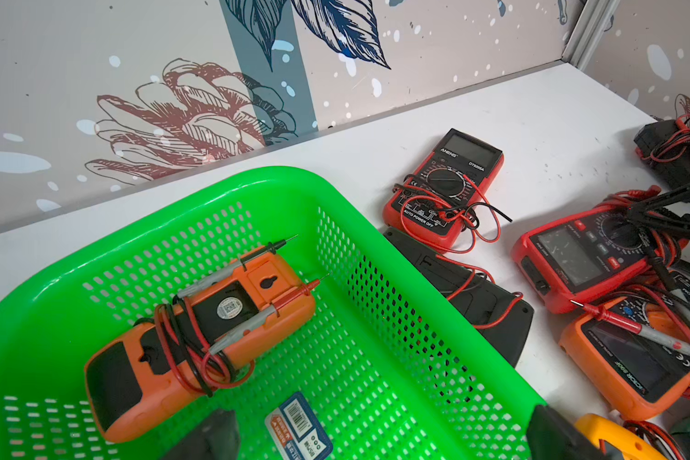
In the picture, would the red meter at (579, 256) be moved right or left to get to the orange multimeter at (137, 391)? Format: JSON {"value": "left"}
Does the red meter at (579, 256) measure wider than 15 cm? Format: JSON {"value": false}
Taking the basket at (421, 403) as the reference point, is the red meter at (579, 256) to the right or to the left in the picture? Format: JSON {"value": "right"}
If the robot picked up the red meter at (579, 256), which way would it have to carry it in the image to reach the orange multimeter at (137, 391), down or up? Format: JSON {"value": "down"}
On screen, must the basket at (421, 403) move down or up to reach the red meter at (579, 256)? Format: JSON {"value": "up"}
